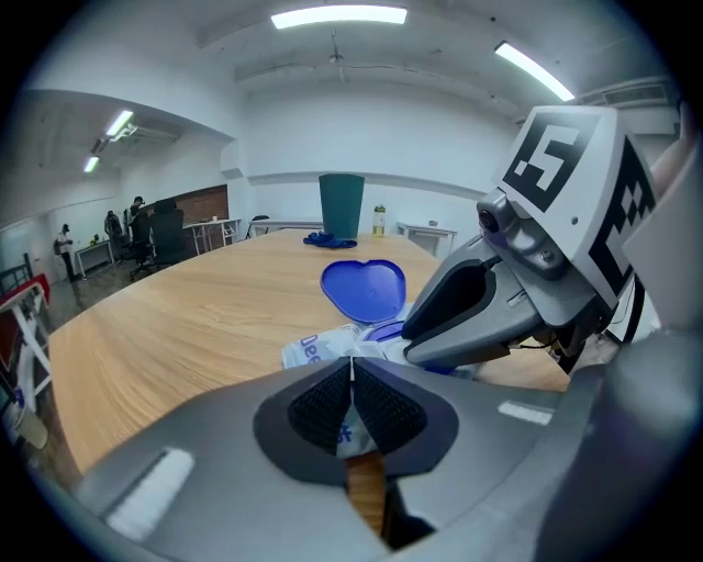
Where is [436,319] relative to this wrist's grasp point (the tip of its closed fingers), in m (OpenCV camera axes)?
(0.070, -0.013, 0.028)

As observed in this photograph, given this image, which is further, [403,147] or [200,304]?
[403,147]

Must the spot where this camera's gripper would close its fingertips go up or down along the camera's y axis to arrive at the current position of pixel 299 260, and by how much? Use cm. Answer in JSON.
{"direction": "up", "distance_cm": 9.5}

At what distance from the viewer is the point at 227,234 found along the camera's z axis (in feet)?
7.957

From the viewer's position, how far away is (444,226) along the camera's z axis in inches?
100.10

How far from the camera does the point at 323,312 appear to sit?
21.7 cm

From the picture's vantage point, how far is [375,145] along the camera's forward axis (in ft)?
6.890

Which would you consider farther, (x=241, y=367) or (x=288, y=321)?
(x=288, y=321)

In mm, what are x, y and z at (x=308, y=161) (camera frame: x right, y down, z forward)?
(-674, -1796, 2244)

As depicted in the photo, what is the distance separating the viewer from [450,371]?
4.27 inches

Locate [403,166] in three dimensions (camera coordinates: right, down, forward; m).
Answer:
(0.803, -1.691, 2.200)

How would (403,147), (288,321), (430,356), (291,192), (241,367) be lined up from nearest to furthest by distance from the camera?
(430,356) < (241,367) < (288,321) < (403,147) < (291,192)

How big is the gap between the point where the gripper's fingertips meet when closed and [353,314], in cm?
4.9

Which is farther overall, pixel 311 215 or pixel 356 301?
pixel 311 215

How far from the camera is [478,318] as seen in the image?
3.27 inches

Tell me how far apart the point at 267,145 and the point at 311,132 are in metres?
0.767

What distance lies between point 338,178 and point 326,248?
324 mm

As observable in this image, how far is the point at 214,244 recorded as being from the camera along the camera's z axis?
2759 mm

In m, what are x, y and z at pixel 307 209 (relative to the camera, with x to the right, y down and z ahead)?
(-0.738, -1.127, 2.602)

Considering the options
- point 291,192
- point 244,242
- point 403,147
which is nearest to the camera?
point 244,242

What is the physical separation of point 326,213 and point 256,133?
2.881m

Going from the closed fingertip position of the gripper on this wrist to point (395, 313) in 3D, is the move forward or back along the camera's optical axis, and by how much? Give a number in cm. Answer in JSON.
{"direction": "forward", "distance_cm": 5.3}

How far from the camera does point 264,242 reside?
633mm

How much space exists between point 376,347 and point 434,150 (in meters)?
3.063

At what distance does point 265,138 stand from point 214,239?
2.125 metres

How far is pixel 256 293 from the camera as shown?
249 mm

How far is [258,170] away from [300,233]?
2441 mm
